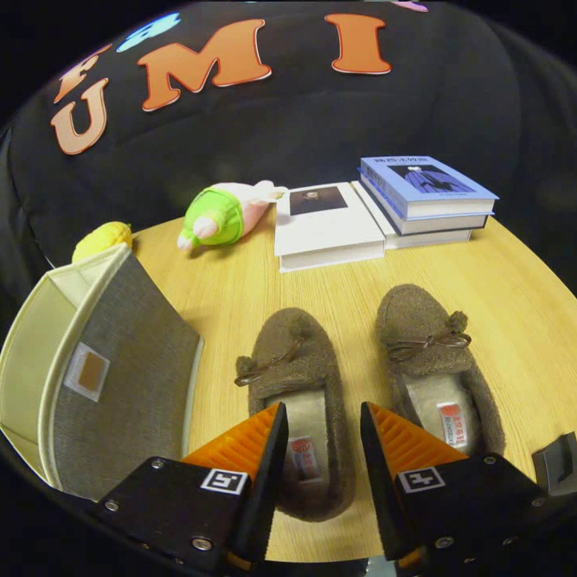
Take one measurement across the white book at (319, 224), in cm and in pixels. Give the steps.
Real size ≈ 16.1 cm
Edges: (274, 232), (372, 217)
Apparent size = √((372 - 274)² + (232 - 217)²) = 99 px
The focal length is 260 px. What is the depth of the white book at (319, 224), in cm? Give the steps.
Distance = focal length · real size / apparent size = 260 · 16.1 / 99 = 42.3 cm
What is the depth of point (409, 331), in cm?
20.5
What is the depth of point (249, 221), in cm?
42.8
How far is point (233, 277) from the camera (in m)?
0.39
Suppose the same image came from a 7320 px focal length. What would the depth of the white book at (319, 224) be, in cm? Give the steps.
Distance = focal length · real size / apparent size = 7320 · 16.1 / 99 = 1190.4 cm
